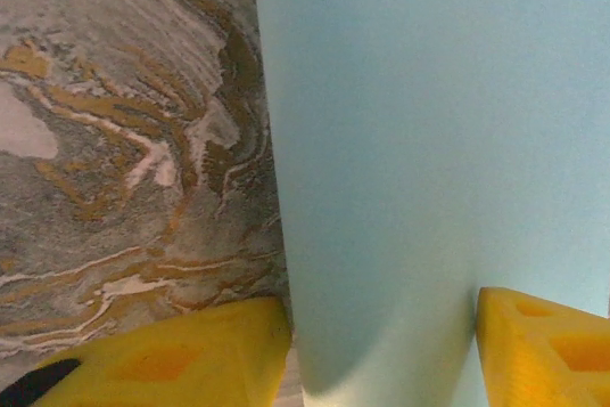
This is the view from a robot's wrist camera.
How far is the light cyan-blue paper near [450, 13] laterally from where the fingertips are? [meters] Answer: The lateral shift required before the jaws line up with the light cyan-blue paper is 0.014 meters right.
How far is the light cyan-blue paper in front of your fingers, counting only the direction they point? [meters] Answer: The fingertips would draw level with the light cyan-blue paper after a forward move of 0.016 meters.
